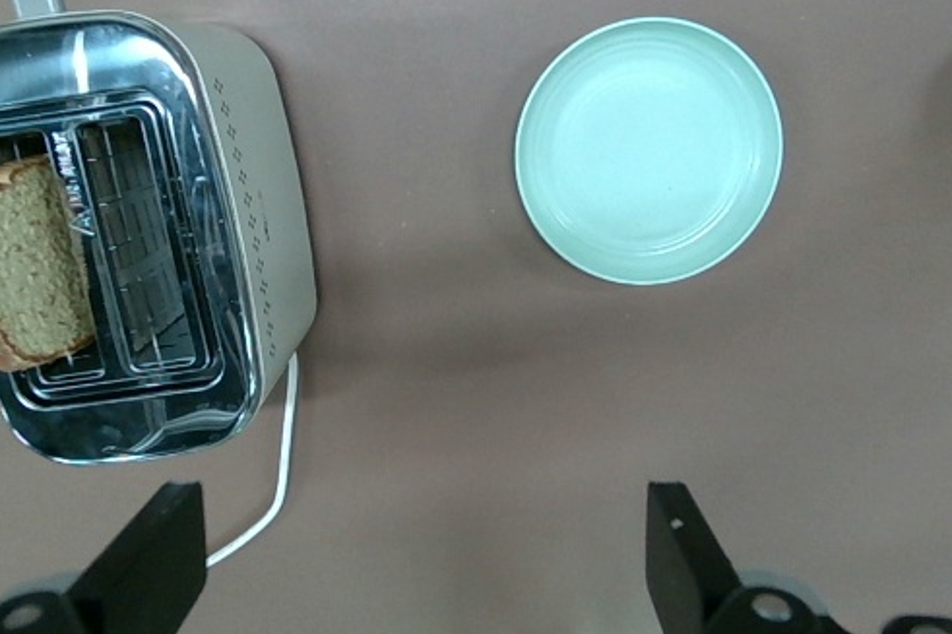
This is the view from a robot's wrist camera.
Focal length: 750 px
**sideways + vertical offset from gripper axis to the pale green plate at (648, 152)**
141 millimetres to the right, 73 millimetres up.

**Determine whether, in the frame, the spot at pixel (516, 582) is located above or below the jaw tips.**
Below.

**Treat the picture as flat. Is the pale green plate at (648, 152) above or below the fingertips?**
Above.

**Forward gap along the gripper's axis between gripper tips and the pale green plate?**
417 millimetres.

